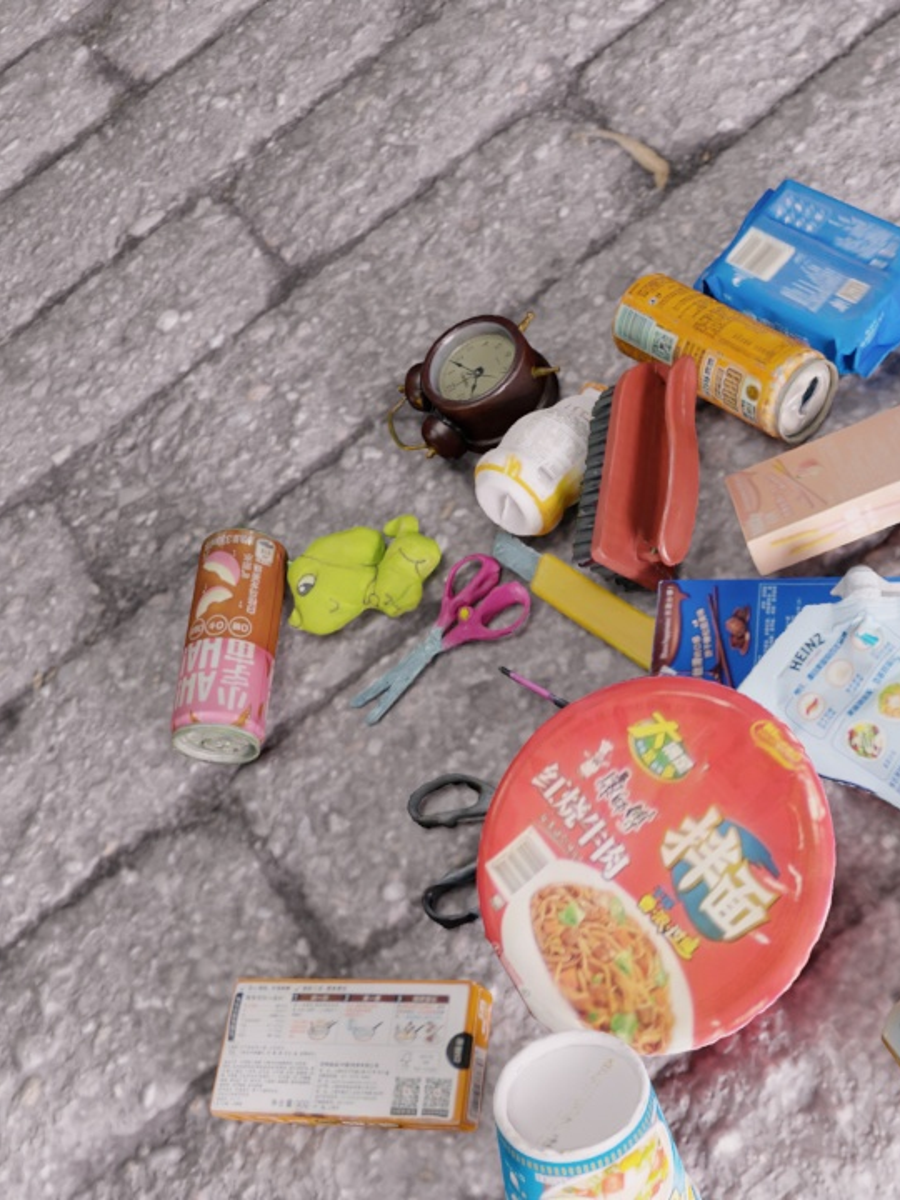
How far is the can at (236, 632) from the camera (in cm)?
97.9
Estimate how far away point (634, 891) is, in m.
0.763
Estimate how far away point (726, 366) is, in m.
0.931
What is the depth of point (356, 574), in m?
0.975
